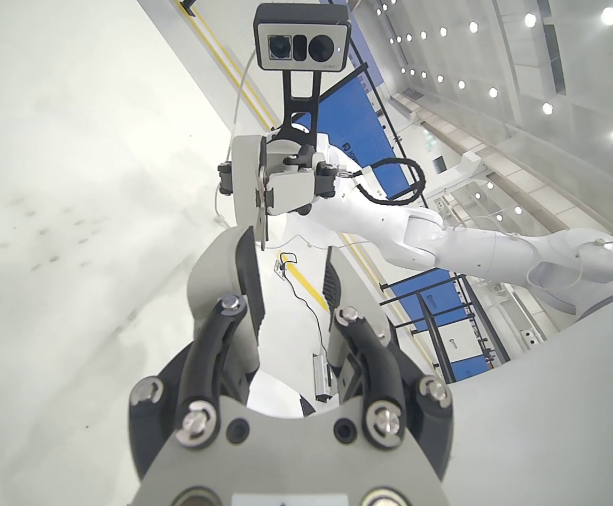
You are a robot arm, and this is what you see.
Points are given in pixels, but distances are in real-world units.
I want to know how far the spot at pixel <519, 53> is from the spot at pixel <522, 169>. Approximately 2.04 m
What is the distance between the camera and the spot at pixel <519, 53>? Approximately 4.10 m
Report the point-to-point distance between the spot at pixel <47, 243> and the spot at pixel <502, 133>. Approximately 6.89 m
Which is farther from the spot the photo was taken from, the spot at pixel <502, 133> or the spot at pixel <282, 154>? The spot at pixel <502, 133>
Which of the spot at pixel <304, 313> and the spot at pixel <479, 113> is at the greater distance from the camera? The spot at pixel <479, 113>
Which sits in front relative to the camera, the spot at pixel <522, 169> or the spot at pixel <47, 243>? The spot at pixel <47, 243>
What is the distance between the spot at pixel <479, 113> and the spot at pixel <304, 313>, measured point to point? Approximately 6.21 m
